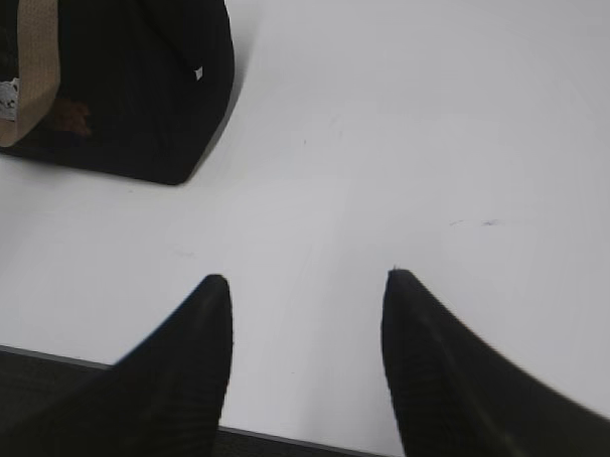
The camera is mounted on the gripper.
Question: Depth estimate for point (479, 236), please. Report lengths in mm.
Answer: 377 millimetres

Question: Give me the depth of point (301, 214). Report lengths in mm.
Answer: 391 millimetres

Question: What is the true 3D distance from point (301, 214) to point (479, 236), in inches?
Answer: 5.4 inches

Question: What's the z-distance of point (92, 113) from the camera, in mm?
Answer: 359 millimetres

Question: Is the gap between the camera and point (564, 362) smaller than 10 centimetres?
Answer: no

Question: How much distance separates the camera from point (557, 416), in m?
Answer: 0.066 metres

